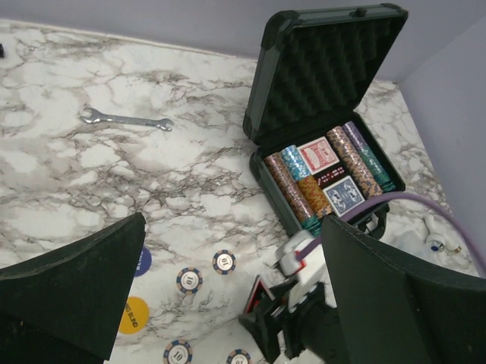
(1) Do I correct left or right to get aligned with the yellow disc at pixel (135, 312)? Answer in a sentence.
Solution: Horizontally, the yellow disc at pixel (135, 312) is offset from the gripper to the left.
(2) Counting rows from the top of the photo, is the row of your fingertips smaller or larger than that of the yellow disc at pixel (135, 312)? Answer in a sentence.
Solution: The row number is smaller for the fingertips.
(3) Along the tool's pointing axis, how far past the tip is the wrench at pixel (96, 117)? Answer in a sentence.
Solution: The forward offset of the wrench at pixel (96, 117) from the gripper's fingertips along the gripper's axis is 32.6 cm.
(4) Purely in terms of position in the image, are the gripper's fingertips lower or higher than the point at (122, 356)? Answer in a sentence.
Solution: In the image, the gripper's fingertips appear higher than the point at (122, 356).
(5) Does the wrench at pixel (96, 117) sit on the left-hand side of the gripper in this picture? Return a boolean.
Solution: True
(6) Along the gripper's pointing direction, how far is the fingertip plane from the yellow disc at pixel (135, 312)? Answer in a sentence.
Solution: Only counting the approach direction, the yellow disc at pixel (135, 312) is forward of the fingertip plane by 4.6 cm.
